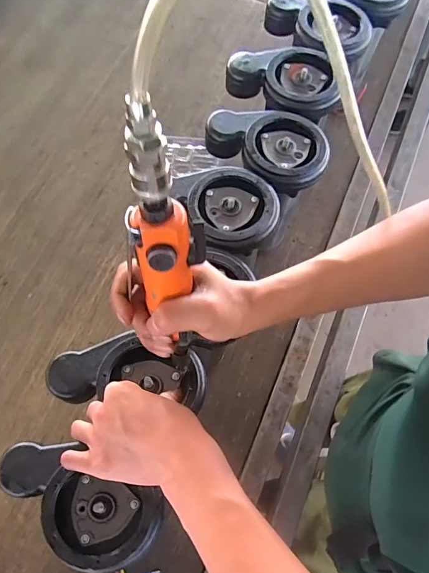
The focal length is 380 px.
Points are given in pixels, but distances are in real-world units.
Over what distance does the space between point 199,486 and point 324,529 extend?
33.8 cm

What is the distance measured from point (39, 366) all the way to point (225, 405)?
0.983 ft

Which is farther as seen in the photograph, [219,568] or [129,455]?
[129,455]

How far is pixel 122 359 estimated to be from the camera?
0.425 m

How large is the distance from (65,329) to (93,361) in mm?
230

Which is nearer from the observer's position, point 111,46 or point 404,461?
point 404,461

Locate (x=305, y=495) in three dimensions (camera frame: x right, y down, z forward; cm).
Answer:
(13.1, 30.0, 50.8)

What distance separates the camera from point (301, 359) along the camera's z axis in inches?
24.53

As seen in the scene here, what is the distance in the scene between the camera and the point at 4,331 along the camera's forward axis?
598 mm

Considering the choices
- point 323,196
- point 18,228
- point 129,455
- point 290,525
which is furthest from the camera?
point 323,196

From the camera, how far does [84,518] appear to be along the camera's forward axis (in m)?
0.344

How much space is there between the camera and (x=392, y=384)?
470 millimetres

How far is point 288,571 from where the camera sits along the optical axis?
0.676 ft

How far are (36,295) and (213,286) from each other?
17.43 inches

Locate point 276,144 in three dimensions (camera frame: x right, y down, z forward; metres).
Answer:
(0.084, -0.184, 0.587)

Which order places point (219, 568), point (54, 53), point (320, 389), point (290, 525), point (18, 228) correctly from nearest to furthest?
point (219, 568)
point (290, 525)
point (320, 389)
point (18, 228)
point (54, 53)

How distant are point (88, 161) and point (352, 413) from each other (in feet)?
2.179

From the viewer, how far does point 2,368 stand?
0.574 meters

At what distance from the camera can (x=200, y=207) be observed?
0.525 metres

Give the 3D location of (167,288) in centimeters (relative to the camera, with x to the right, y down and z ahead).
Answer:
(-3.4, 0.5, 28.5)

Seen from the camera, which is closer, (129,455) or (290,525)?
(129,455)

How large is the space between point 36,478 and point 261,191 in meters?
0.428

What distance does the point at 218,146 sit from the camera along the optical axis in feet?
1.941
